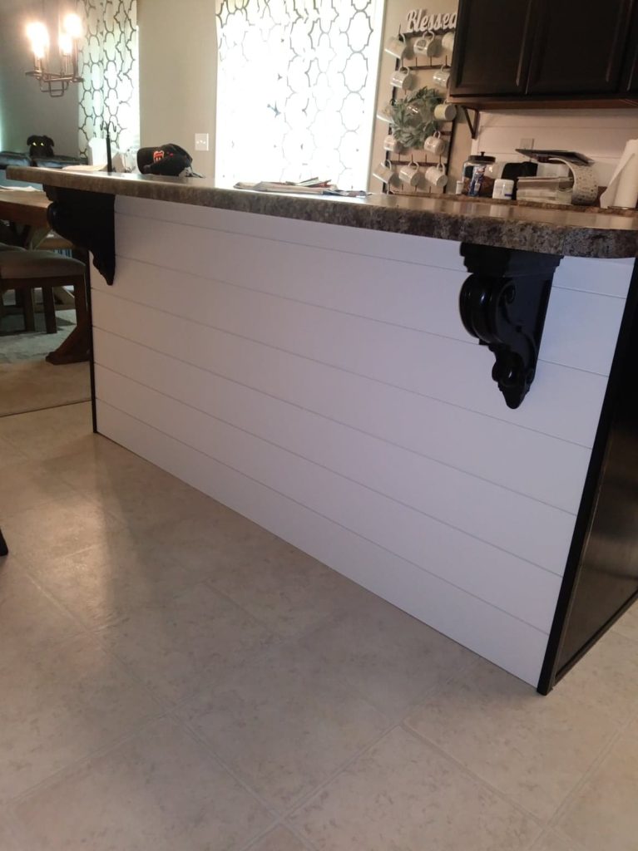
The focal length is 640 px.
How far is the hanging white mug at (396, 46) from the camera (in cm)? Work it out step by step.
Opposite edges: (384, 47), (409, 47)
Actual span ≈ 13.6 cm
Span in pixels = 409 - 384 = 25 px
Depth = focal length × actual span / span in pixels = 640 × 13.6 / 25 = 348.2 cm
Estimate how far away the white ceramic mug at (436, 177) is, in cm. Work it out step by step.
Opposite edges: (439, 163), (439, 188)
Actual span ≈ 13.0 cm
Span in pixels = 188 - 163 = 25 px
Depth = focal length × actual span / span in pixels = 640 × 13.0 / 25 = 332.8 cm
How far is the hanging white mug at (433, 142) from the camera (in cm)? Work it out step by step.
Opposite edges: (437, 132), (437, 156)
Actual span ≈ 12.5 cm
Span in pixels = 156 - 132 = 24 px
Depth = focal length × actual span / span in pixels = 640 × 12.5 / 24 = 333.3 cm
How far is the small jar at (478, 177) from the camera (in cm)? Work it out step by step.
Opposite edges: (480, 152), (479, 197)
Actual span ≈ 20.9 cm
Span in pixels = √((480 - 479)² + (197 - 152)²) = 45 px
Depth = focal length × actual span / span in pixels = 640 × 20.9 / 45 = 297.2 cm
